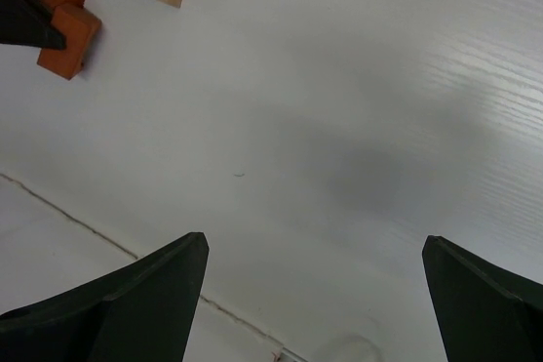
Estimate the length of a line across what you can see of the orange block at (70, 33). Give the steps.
True span ≈ 6.5 cm
Edges: (53, 71), (82, 8)
Apparent span = sqrt((82 - 53)^2 + (71 - 8)^2) = 69 px
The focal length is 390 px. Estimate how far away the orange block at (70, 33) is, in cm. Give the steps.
Distance = focal length * true span / apparent span = 390 * 6.5 / 69 = 36.7 cm
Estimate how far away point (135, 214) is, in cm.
40.5
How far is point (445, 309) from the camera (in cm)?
12.5
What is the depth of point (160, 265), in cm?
10.7
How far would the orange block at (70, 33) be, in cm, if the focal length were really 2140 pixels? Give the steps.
Distance = focal length * true span / apparent span = 2140 * 6.5 / 69 = 201.6 cm
